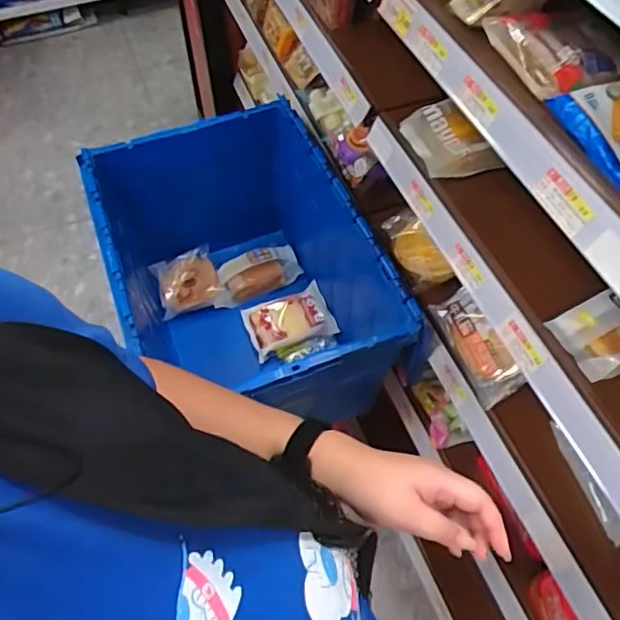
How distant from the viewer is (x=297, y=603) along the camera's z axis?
11.99 inches

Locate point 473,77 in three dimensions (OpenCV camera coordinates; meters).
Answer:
(0.176, -0.250, 0.615)

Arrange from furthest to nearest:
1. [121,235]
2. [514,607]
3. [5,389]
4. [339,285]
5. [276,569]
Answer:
[339,285], [121,235], [514,607], [276,569], [5,389]

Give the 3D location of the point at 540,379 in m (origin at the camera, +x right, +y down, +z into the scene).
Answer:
(0.263, 0.079, 0.654)

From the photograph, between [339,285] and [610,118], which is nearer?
[610,118]

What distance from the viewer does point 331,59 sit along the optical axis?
1052 millimetres

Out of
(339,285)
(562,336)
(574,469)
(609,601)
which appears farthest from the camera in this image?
(339,285)

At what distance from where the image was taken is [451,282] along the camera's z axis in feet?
3.082

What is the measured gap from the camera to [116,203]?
111.7 centimetres

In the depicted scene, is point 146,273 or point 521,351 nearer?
point 521,351

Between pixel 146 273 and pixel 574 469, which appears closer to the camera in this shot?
pixel 574 469

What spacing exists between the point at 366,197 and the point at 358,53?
0.246 metres

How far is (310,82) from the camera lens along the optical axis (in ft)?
4.059

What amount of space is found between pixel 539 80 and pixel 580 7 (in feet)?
0.351

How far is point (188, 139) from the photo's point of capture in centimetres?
113.2

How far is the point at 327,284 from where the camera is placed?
1279mm

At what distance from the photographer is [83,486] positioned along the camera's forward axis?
25.0cm

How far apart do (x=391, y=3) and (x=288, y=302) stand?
642 mm

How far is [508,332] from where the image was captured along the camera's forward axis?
68.1 cm

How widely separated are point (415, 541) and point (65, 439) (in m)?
1.071

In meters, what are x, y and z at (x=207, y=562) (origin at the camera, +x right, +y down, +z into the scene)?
(-0.050, 0.123, 0.280)

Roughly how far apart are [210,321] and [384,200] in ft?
1.503

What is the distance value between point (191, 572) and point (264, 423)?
0.749 ft
